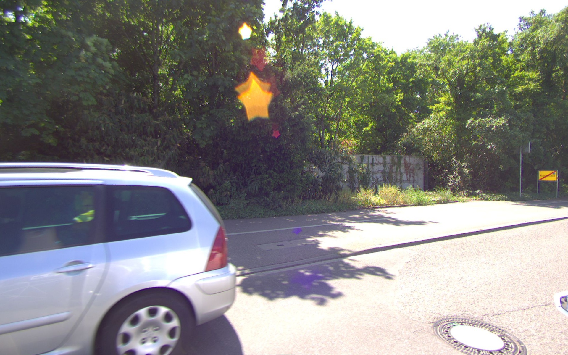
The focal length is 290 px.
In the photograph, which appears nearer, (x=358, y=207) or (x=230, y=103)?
(x=230, y=103)

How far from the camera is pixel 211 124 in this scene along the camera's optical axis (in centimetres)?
937

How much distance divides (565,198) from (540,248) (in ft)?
52.8

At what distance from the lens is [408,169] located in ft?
67.4

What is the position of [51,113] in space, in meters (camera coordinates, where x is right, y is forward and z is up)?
(-6.01, 7.48, 1.64)

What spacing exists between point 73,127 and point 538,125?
27.0 meters

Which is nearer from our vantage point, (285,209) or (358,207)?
(285,209)

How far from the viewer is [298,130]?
10.5 m

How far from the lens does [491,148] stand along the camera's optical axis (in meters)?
16.2

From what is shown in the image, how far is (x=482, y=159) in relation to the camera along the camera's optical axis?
19799mm

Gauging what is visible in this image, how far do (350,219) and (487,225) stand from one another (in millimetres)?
3825

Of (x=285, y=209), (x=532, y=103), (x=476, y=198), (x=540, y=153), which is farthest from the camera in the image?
(x=532, y=103)

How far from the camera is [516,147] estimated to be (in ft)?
55.7

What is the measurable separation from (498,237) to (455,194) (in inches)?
454

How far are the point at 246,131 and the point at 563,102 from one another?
20.5 metres

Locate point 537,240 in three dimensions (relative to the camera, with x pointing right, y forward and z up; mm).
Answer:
(5588, 6483, -1295)

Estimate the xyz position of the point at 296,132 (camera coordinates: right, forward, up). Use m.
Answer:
(0.37, 10.73, 1.67)

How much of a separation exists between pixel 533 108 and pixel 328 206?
17874mm

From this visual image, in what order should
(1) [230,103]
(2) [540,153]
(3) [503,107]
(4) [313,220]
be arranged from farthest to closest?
(2) [540,153]
(3) [503,107]
(1) [230,103]
(4) [313,220]

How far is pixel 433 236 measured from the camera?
669 cm

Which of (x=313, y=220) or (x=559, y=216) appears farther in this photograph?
(x=559, y=216)

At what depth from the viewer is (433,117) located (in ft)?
67.4

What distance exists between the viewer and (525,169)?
25566 mm
